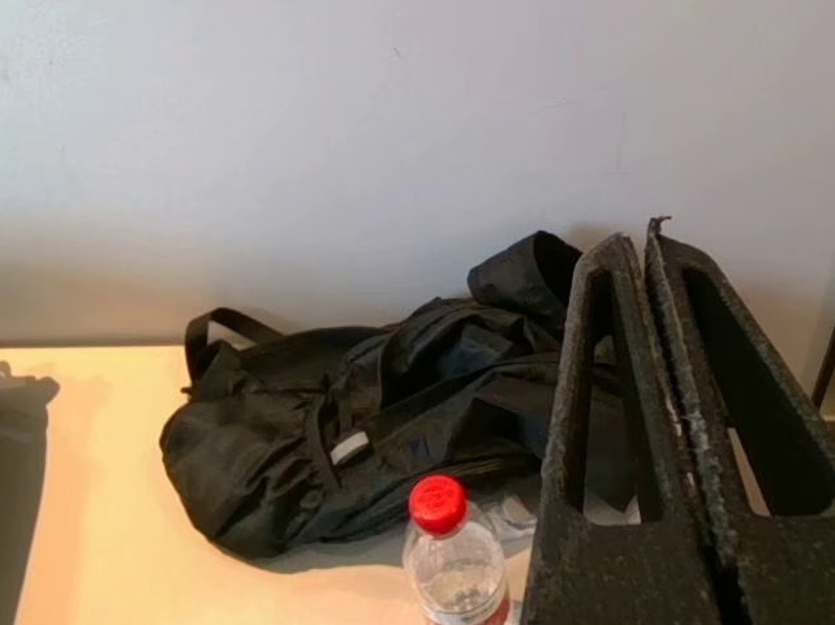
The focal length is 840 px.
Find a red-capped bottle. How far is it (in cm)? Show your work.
Pixel: (457, 573)
Edges: (417, 590), (506, 557)
Apparent span = sqrt((506 - 417)^2 + (590 - 557)^2) = 95 px
Physical span: about 5.6 cm
Depth = focal length * physical span / apparent span = 840 * 5.6 / 95 = 49.5 cm
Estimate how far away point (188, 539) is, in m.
0.684
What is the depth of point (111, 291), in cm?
78.8
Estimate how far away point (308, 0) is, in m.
0.568
